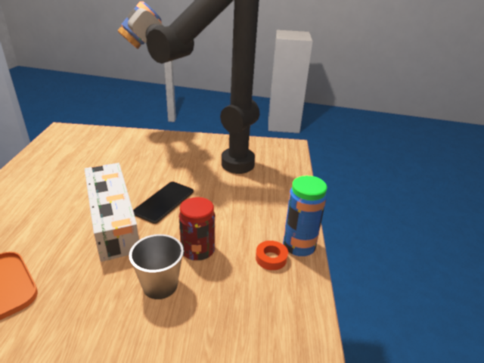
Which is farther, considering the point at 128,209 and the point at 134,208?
the point at 134,208

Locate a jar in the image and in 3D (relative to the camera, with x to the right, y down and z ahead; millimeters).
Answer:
[197,228], at (-76, 81, 655)

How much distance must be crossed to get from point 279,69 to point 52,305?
2.550 m

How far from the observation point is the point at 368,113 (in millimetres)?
3566

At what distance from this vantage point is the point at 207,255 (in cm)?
69.9

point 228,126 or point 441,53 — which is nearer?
point 228,126

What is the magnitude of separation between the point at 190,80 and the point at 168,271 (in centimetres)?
350.6

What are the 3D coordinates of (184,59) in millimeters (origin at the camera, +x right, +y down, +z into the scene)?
(-573, -1210, 3763)

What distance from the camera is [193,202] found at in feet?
2.225

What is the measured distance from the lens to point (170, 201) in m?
0.839

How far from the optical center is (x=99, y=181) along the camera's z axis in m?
0.781

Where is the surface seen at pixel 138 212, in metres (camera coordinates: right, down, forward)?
(-0.218, 0.065, 0.803)

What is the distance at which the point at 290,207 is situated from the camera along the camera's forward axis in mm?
682

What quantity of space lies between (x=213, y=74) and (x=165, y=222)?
10.509ft

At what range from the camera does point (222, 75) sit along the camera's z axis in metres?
3.761

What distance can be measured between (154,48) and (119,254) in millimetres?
414

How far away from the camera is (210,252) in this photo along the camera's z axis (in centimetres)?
70.3

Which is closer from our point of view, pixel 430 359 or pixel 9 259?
pixel 9 259
